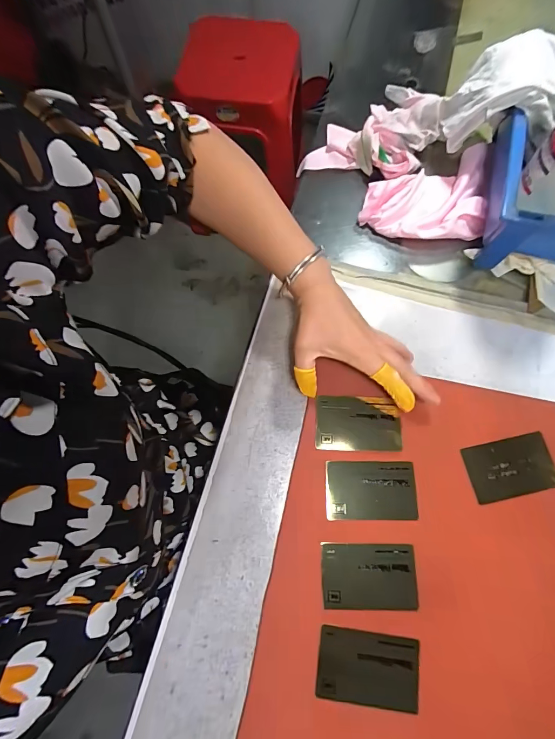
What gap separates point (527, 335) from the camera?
0.38 meters

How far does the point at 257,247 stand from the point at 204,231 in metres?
1.14

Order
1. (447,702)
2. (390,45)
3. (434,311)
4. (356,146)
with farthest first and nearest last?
(390,45) → (356,146) → (434,311) → (447,702)

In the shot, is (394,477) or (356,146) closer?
(394,477)

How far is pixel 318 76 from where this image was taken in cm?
136.6

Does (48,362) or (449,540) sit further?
(449,540)

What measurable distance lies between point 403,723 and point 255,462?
24.1cm

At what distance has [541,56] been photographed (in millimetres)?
345

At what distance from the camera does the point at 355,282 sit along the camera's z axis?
0.40 meters

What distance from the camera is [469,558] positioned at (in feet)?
1.04

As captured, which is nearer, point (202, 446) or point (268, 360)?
point (268, 360)

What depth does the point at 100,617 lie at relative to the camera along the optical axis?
0.20m

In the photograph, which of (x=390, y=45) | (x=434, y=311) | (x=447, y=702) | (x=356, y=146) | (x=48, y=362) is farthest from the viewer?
(x=390, y=45)

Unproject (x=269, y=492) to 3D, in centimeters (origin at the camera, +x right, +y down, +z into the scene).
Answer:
(-0.8, 12.0, 33.5)

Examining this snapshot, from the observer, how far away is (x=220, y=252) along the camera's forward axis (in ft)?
4.29

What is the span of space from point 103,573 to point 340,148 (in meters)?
0.51

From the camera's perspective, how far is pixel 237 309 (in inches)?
50.04

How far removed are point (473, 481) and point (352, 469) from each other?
0.12 m

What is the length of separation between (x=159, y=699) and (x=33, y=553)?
0.23 metres

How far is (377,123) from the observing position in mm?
436

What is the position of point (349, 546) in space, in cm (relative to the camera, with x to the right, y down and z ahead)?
(6.5, 16.2, 31.4)

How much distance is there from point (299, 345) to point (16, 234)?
212 mm

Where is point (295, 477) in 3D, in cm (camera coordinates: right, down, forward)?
(1.7, 10.7, 33.8)
